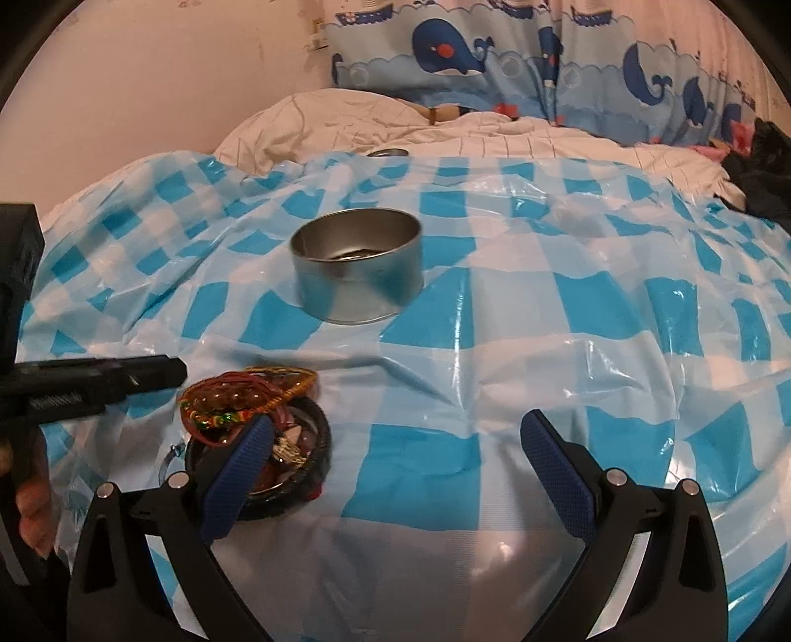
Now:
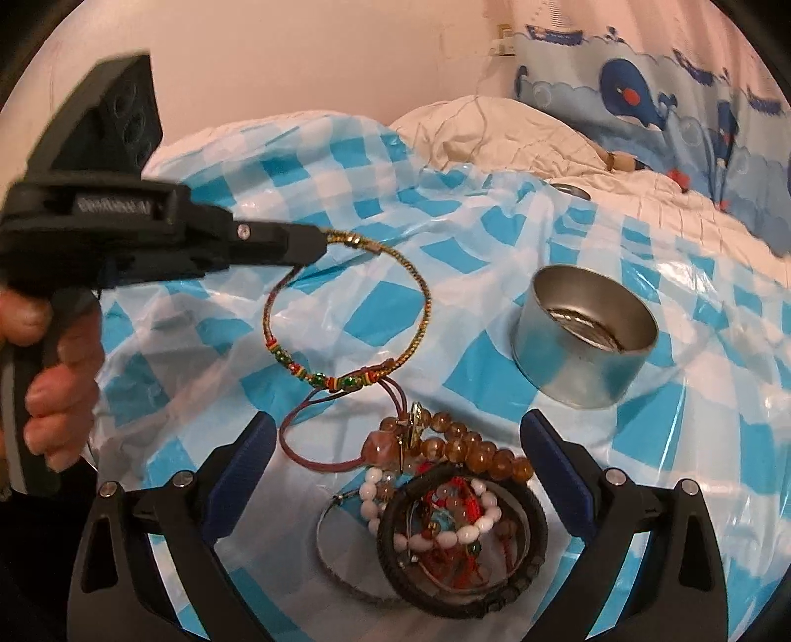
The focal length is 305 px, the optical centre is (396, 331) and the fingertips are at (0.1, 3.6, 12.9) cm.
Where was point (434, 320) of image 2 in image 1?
[233, 298]
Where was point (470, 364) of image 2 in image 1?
[258, 319]
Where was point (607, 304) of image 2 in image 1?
[383, 232]
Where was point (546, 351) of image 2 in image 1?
[318, 287]
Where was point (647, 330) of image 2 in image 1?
[411, 235]
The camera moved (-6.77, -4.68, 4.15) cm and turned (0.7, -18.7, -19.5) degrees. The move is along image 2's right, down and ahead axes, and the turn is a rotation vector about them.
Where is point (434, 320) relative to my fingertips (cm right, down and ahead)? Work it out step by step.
In image 1: (233, 298)
Lens distortion: too large to triangulate
Estimated depth ≈ 21.9 cm
Right of the camera = (x − centre x) × depth / focal length = (434 − 396) × 21.9 / 305 = 2.7 cm
Down from the camera = (y − centre y) × depth / focal length = (320 − 331) × 21.9 / 305 = -0.8 cm
Offset = (right, down, depth) − fingertips = (2.7, -0.8, 21.9) − (0.1, 3.6, 12.9) = (2.6, -4.4, 9.0) cm
Between the fingers? no
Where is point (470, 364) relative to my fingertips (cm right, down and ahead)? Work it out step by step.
In image 1: (258, 319)
Lens distortion: too large to triangulate
Estimated depth ≈ 18.2 cm
Right of the camera = (x − centre x) × depth / focal length = (470 − 396) × 18.2 / 305 = 4.4 cm
Down from the camera = (y − centre y) × depth / focal length = (364 − 331) × 18.2 / 305 = 2.0 cm
Offset = (right, down, depth) − fingertips = (4.4, 2.0, 18.2) − (0.1, 3.6, 12.9) = (4.3, -1.6, 5.3) cm
Between the fingers? no
